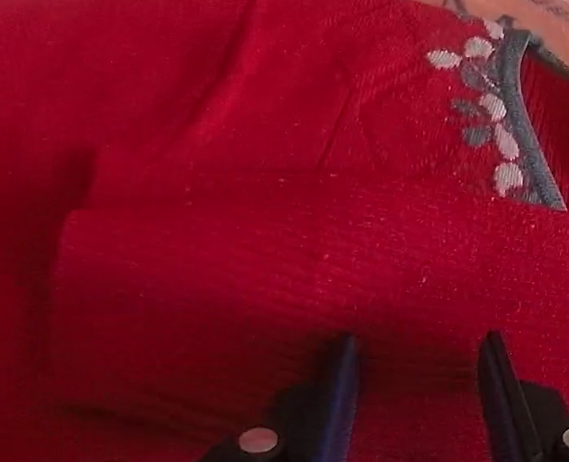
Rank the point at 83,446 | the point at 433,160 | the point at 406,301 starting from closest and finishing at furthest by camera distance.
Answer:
the point at 83,446 → the point at 406,301 → the point at 433,160

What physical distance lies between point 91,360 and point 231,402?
0.109 feet

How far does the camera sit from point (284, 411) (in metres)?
0.09

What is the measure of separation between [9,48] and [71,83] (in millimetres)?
34

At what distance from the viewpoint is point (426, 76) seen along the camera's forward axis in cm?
17.3

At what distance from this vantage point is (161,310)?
109 millimetres

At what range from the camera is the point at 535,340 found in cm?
12.2

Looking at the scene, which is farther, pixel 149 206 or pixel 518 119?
pixel 518 119

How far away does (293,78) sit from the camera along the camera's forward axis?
0.16 m

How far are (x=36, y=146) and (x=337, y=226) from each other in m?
0.09

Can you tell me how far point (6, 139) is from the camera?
13.3cm

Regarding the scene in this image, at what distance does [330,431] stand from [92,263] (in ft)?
0.21

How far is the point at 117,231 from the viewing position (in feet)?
0.36

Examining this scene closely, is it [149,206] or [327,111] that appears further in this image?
[327,111]

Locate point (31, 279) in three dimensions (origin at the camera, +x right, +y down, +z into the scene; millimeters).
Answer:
(-66, 12, 117)

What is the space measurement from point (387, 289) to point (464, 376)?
3.0 cm

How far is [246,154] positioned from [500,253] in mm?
79

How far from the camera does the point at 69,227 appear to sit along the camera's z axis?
108 millimetres

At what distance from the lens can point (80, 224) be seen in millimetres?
109

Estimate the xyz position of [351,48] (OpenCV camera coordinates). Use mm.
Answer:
(22, -66, 173)

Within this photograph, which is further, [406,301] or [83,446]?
[406,301]

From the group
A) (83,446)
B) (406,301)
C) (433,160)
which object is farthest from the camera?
(433,160)

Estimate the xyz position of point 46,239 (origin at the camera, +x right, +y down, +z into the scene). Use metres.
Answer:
(-0.064, 0.003, 0.122)
